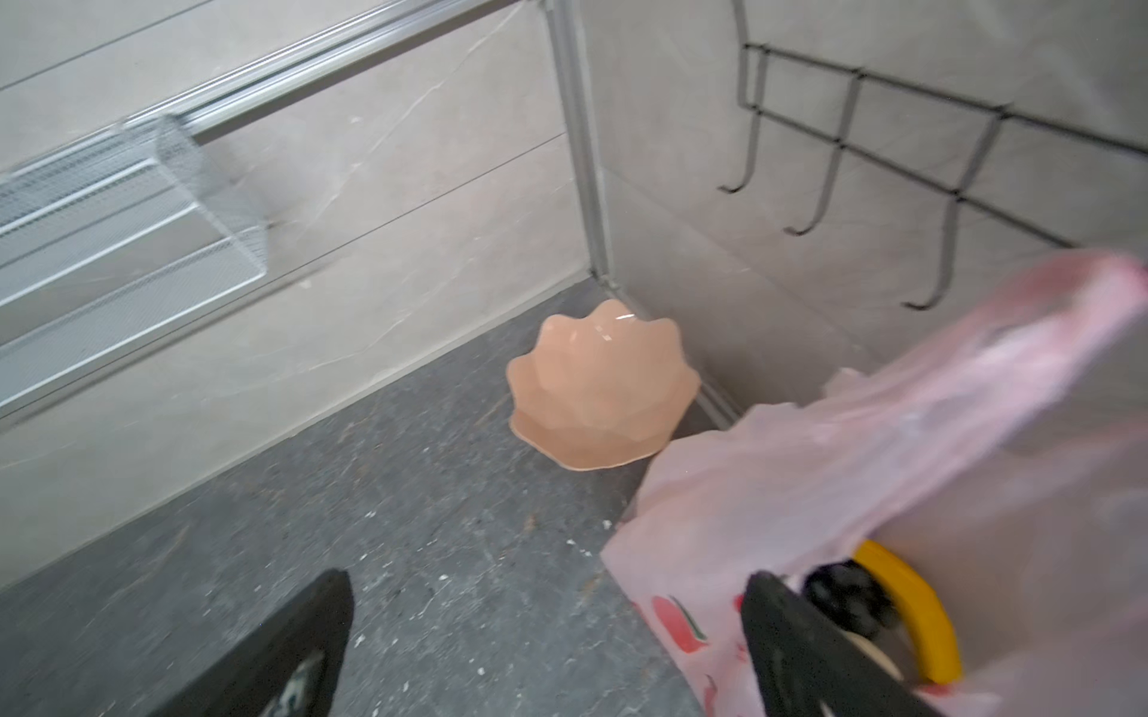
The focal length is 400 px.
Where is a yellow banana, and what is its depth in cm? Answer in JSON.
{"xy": [925, 602], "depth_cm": 33.0}
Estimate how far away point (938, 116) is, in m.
0.226
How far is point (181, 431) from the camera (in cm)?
63.9
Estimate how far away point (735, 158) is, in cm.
37.8
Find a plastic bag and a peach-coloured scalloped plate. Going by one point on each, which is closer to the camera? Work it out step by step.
Plastic bag: pixel (870, 447), depth: about 13.3 cm
Peach-coloured scalloped plate: pixel (597, 384), depth: about 59.6 cm
Compare the depths: 13.3 < 59.6
Answer: plastic bag
